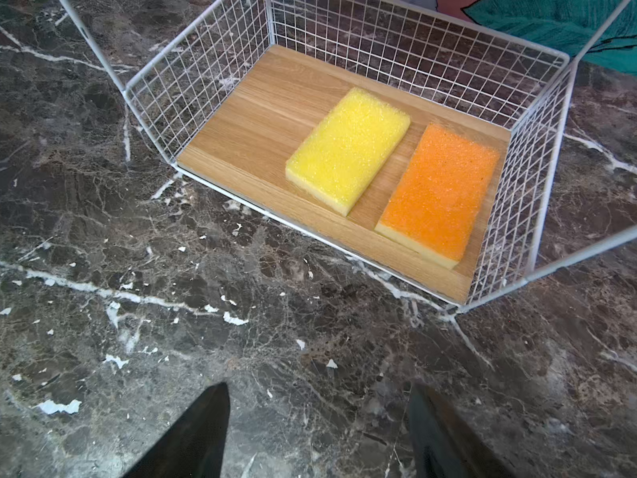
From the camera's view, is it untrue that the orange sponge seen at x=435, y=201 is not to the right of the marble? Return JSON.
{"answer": "yes"}
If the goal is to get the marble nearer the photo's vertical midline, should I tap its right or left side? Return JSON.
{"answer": "left"}
